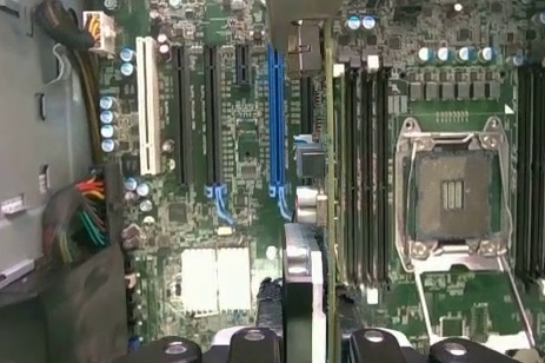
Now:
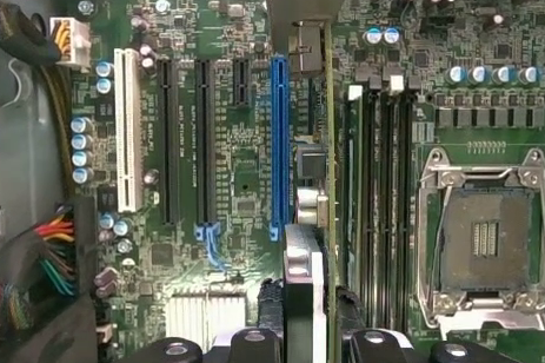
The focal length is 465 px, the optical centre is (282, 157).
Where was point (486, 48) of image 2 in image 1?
[450, 32]
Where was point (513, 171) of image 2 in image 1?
[475, 136]
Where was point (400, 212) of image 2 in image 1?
[380, 173]
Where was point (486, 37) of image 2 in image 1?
[450, 22]
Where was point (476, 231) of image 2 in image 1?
[444, 188]
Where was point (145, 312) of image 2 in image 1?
[163, 262]
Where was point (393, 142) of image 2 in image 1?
[372, 113]
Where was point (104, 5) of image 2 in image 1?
[125, 1]
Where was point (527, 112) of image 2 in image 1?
[485, 86]
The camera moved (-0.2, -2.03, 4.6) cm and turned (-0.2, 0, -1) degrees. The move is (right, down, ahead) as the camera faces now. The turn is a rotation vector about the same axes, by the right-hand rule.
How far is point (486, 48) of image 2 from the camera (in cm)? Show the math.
Same point in image 1: (450, 32)
Lens distortion: small
Without the rotation = (450, 32) rotated by (0.2, 0, 1) degrees = (452, 33)
Shift in x = 452 − 486 = -34 px
Pixels from centre = 452 − 282 = 170 px
Depth = (focal length × move right − pixels from centre × move ahead) / shift = (465 × (-0.2) − 170 × 4.6) / (-34) = (-93 − 782) / (-34) = -875 / (-34) = 25.7 cm
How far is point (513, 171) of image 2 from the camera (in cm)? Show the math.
Same point in image 1: (475, 136)
Lens distortion: small
Without the rotation = (475, 136) rotated by (0.2, 0, 1) degrees = (475, 138)
Shift in x = 475 − 513 = -38 px
Pixels from centre = 475 − 282 = 193 px
Depth = (focal length × move right − pixels from centre × move ahead) / shift = (465 × (-0.2) − 193 × 4.6) / (-38) = (-93 − 887.8) / (-38) = -980.8 / (-38) = 25.8 cm
